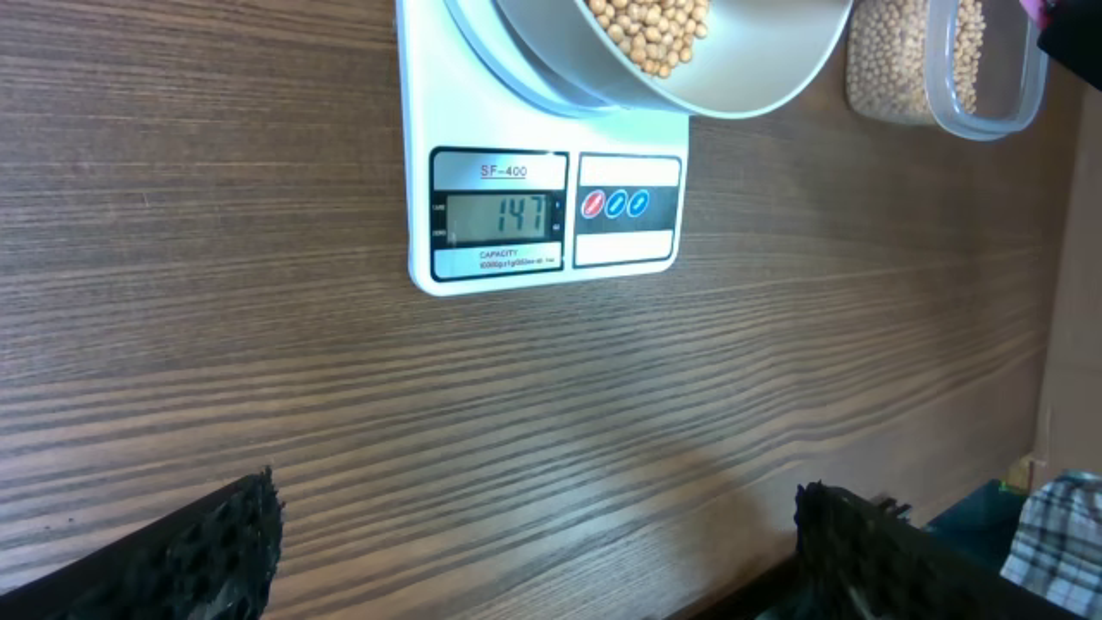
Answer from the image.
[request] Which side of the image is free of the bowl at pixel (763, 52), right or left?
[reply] Left.
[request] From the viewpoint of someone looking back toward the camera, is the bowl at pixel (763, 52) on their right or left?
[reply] Left.
